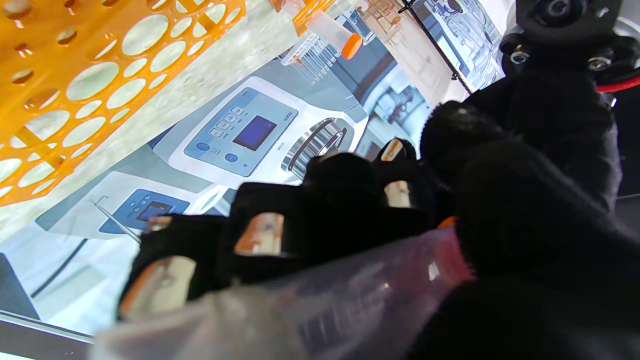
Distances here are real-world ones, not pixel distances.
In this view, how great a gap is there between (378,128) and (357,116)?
12.0 cm

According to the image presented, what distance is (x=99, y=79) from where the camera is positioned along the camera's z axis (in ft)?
0.48

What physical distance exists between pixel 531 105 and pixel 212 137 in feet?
2.21

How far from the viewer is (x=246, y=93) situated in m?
0.81

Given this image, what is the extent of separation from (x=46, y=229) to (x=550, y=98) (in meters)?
0.67

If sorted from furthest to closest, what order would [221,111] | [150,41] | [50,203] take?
[221,111]
[50,203]
[150,41]

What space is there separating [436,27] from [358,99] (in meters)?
0.85

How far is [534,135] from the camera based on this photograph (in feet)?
0.41

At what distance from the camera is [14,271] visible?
420mm

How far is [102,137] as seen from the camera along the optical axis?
0.656ft

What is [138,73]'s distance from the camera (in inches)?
6.68

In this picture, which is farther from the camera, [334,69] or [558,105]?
[334,69]

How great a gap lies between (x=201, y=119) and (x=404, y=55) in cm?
218.6

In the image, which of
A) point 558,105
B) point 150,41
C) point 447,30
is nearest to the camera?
point 558,105

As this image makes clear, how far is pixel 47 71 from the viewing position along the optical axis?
11.4 cm

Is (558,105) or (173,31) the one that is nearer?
(558,105)

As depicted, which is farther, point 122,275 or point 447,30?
point 447,30

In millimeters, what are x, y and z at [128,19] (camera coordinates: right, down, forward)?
(-89, -75, 126)

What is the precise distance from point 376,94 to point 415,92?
202 millimetres

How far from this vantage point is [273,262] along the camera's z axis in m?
0.06

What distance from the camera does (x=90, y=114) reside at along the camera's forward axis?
0.17 meters

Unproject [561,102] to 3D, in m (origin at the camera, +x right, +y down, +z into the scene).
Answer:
(0.113, -0.036, 0.126)

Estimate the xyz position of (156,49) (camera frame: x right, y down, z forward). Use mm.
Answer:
(-97, -78, 161)
